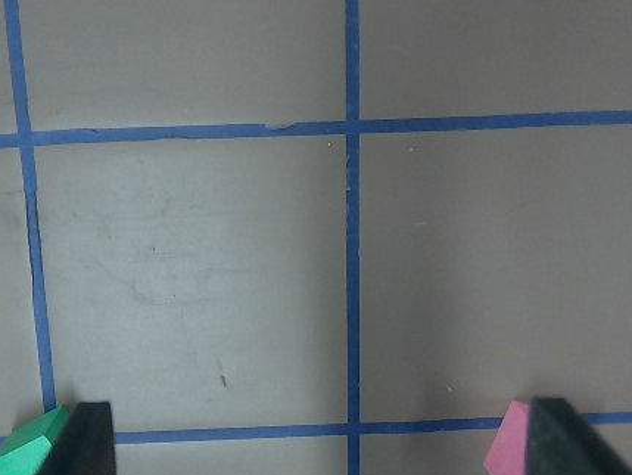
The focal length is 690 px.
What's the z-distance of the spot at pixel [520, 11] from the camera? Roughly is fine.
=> Approximately 50 centimetres.
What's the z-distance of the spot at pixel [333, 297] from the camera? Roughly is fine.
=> Approximately 53 centimetres.
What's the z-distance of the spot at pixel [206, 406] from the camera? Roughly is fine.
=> Approximately 54 centimetres.
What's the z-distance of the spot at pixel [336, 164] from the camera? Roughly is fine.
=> Approximately 51 centimetres.
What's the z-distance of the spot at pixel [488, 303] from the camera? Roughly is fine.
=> Approximately 54 centimetres.
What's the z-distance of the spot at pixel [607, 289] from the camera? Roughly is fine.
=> Approximately 55 centimetres.
